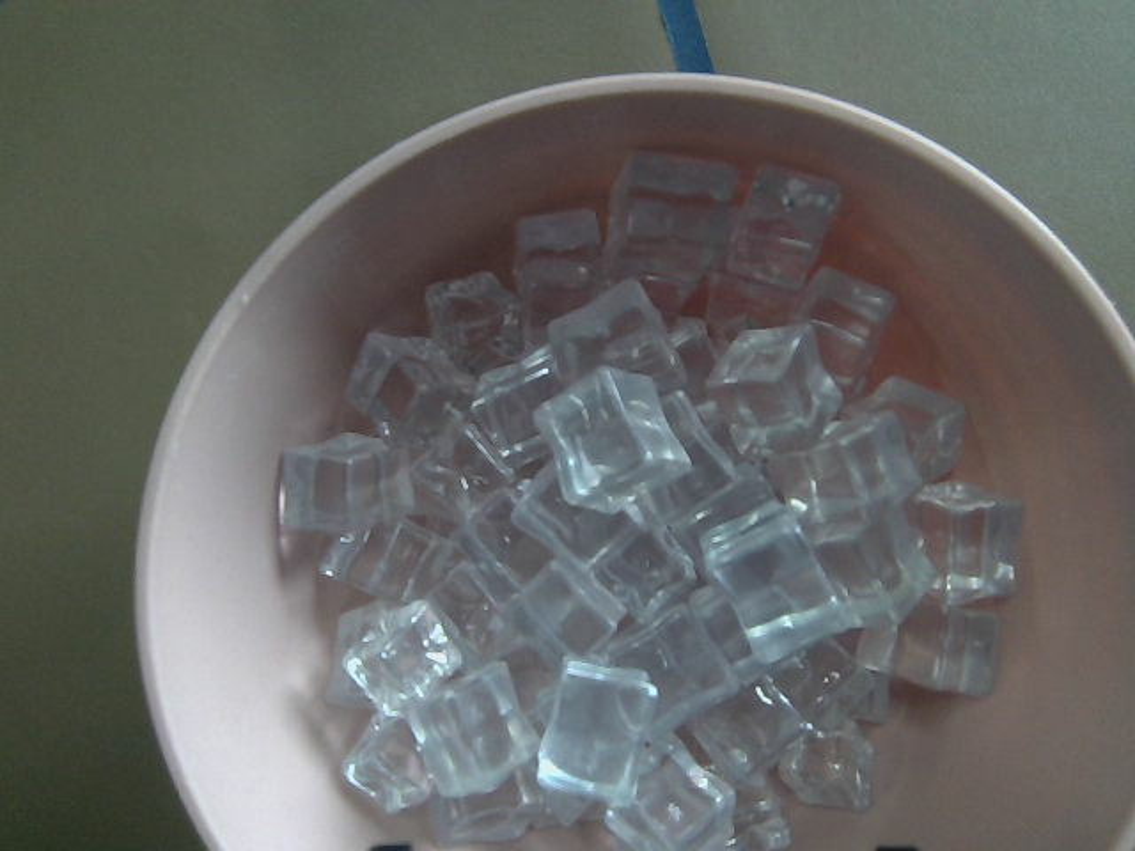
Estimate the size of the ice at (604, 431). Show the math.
Real span ≈ 2.8 cm
Opposite edges: (580, 379), (635, 496)
Apparent span = √((635 − 580)² + (496 − 379)²) = 129 px
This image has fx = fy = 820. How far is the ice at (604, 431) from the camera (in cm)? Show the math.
Depth = focal length × real span ÷ apparent span = 820 × 2.8 ÷ 129 = 17.8 cm
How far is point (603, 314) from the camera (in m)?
0.192
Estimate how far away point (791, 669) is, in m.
0.199
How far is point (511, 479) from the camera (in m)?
0.200
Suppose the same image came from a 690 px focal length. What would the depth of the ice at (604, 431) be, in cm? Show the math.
Depth = focal length × real span ÷ apparent span = 690 × 2.8 ÷ 129 = 15.0 cm
